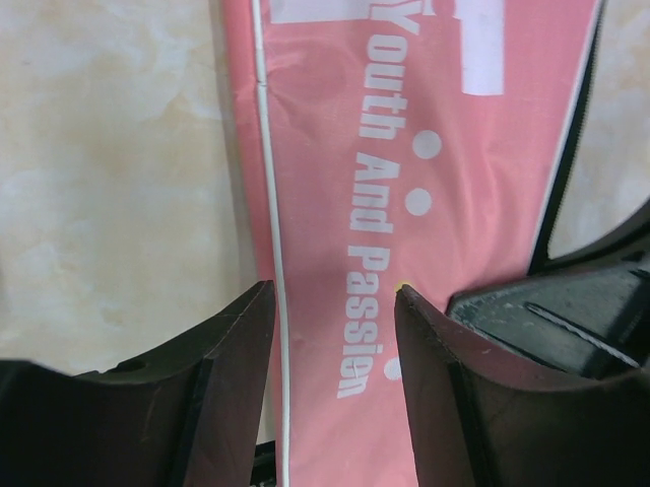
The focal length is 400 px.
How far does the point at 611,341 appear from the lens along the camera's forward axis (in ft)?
0.571

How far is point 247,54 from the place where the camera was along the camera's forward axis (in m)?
0.148

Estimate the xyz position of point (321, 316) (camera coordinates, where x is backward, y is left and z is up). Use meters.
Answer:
(-0.164, 0.004, -0.030)

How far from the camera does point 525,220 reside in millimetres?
181

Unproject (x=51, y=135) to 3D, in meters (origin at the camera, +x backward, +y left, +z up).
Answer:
(-0.140, 0.099, 0.039)

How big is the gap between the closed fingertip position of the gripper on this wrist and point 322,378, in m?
0.042

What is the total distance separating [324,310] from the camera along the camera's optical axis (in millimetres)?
164

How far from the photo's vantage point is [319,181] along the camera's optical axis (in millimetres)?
158

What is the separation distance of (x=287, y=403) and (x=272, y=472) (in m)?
0.062

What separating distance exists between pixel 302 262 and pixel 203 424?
92mm

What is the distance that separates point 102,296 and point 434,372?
131mm

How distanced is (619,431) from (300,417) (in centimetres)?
14.9

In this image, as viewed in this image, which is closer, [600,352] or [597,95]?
[600,352]

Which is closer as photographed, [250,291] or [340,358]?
[250,291]

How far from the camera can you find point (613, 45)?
0.252 m

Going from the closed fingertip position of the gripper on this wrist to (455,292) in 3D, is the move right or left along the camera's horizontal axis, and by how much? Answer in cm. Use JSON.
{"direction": "right", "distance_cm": 5.7}

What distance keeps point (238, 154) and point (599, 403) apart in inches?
6.06

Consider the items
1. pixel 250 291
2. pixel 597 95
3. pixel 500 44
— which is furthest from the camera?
pixel 597 95

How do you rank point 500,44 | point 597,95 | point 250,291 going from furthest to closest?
point 597,95
point 500,44
point 250,291

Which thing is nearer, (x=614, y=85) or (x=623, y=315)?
(x=623, y=315)

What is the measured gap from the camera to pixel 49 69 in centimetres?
13.6

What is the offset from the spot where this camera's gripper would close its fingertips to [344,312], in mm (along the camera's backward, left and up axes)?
(-17, -5, -10)

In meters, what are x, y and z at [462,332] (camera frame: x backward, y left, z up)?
(-0.097, -0.032, -0.022)

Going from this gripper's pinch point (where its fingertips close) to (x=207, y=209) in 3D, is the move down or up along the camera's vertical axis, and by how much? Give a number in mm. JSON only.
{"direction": "up", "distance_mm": 34}

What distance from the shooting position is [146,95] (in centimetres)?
15.0

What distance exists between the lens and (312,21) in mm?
149

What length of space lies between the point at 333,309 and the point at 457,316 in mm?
61
